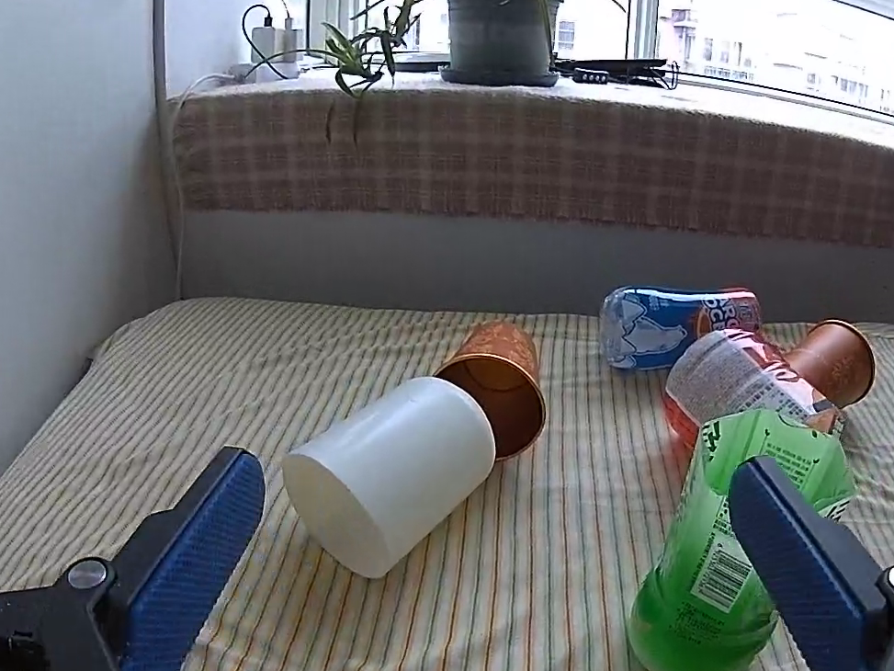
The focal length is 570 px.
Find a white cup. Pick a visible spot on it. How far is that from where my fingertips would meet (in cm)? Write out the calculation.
Where the fingertips would meet: pixel (490, 446), depth ~ 13.1 cm
White cup: pixel (374, 484), depth ~ 23.0 cm
Ahead = object depth - fingertip depth = 23.0 - 13.1 = 9.9 cm
Right of the fingertips ~ -5.0 cm
Down from the fingertips ~ 4.5 cm
Distance = sqrt(ahead**2 + right**2 + down**2) = sqrt(9.9**2 + (-5.0)**2 + 4.5**2) = 12.0 cm
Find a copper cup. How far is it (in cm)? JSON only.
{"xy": [833, 356], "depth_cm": 34.8}
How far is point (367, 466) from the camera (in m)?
0.235
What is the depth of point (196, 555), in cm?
7.3
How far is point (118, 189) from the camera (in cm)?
48.6
